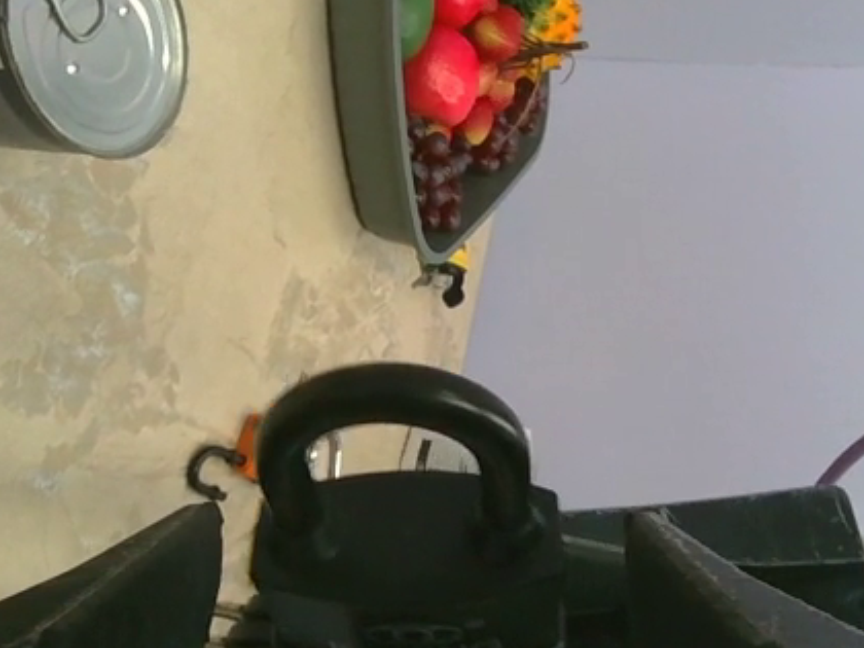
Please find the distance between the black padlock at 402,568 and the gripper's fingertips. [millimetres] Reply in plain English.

The Euclidean distance from the gripper fingertips to the black padlock at 402,568 is 16 mm.

